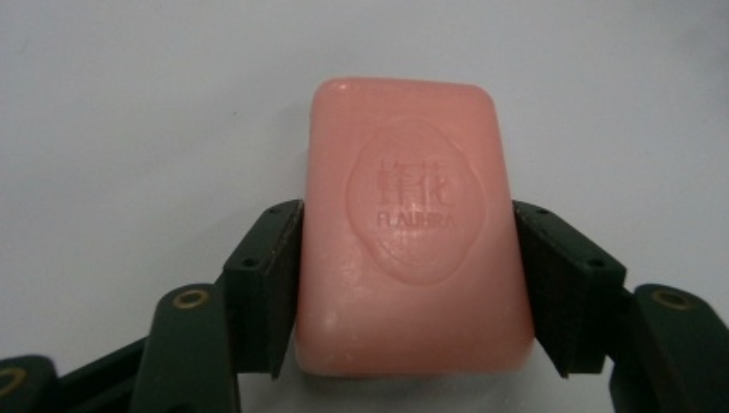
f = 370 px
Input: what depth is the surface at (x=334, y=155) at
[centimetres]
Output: 8.6cm.
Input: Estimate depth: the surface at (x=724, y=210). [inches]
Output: 5.0in.
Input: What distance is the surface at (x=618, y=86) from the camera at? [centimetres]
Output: 14.7cm.
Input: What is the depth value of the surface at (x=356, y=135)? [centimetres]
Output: 8.8cm.
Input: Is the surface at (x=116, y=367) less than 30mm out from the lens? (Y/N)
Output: N.
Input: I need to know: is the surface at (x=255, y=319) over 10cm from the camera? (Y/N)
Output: N.
